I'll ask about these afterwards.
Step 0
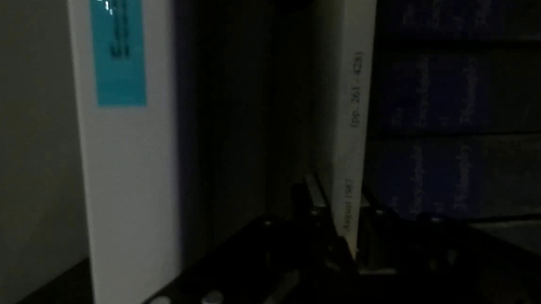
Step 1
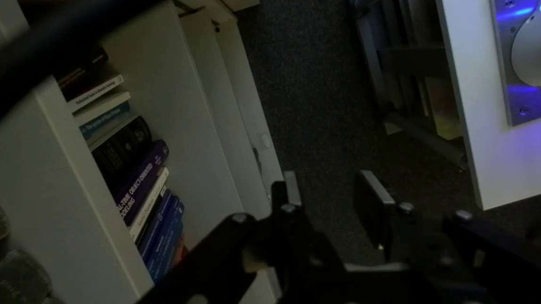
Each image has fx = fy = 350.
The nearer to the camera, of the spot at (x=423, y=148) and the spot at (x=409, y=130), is the spot at (x=409, y=130).
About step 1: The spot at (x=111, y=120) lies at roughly 57 cm from the camera.
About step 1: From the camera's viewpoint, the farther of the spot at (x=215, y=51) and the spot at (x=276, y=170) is the spot at (x=276, y=170).
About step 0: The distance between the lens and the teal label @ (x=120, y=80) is 8 cm.
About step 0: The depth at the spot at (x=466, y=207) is 20 cm.
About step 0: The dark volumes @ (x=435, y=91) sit 19 cm from the camera.
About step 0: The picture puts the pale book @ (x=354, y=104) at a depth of 12 cm.
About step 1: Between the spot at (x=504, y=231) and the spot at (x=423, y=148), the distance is 148 cm.
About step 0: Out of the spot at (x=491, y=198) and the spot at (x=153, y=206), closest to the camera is the spot at (x=153, y=206).
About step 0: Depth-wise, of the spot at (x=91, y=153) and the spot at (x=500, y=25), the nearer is the spot at (x=91, y=153).
